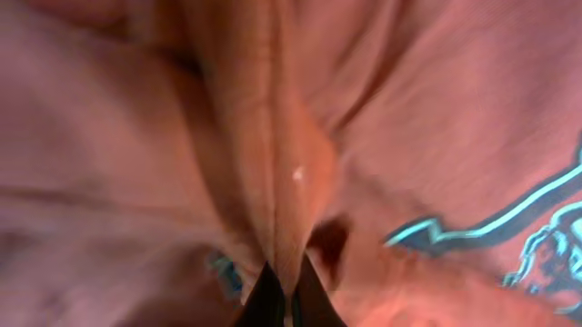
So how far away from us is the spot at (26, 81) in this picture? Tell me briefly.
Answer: It's 9.1 centimetres away.
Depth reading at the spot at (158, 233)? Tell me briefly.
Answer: Approximately 11.5 centimetres.
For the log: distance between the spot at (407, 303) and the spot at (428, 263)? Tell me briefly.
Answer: Close to 1.7 centimetres.
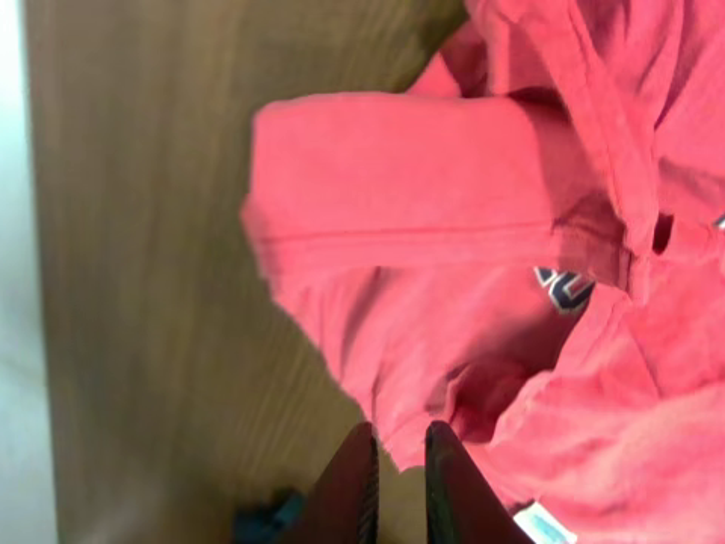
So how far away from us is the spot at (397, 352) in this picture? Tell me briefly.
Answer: It's 27.4 centimetres away.
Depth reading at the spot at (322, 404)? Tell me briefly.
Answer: Approximately 33.1 centimetres.
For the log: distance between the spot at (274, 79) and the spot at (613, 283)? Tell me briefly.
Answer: Close to 18.3 centimetres.
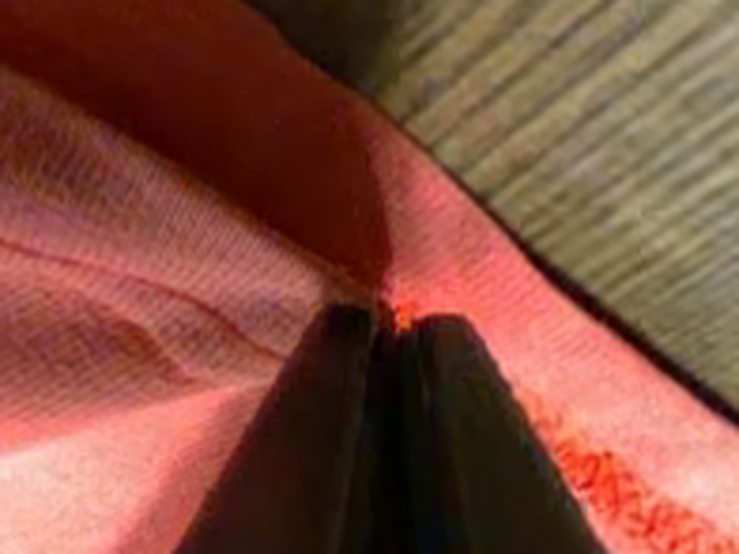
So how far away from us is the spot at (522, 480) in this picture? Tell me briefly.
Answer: It's 7.6 centimetres away.
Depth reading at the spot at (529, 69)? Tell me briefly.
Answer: Approximately 8.8 centimetres.
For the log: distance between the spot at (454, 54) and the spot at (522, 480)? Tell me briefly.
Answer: Close to 3.2 centimetres.
